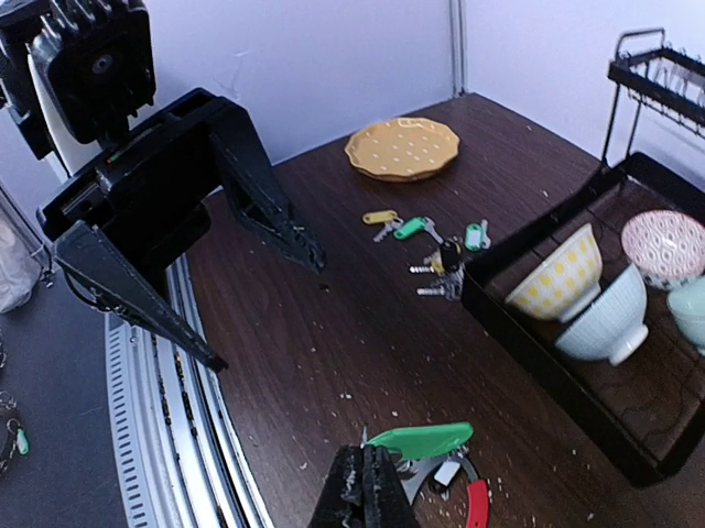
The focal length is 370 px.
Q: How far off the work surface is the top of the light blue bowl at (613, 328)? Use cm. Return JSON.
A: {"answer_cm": 11.8}
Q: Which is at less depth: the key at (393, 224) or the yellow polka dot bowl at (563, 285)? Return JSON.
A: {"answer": "yellow polka dot bowl"}
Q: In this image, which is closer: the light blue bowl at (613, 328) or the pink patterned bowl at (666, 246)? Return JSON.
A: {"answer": "light blue bowl"}
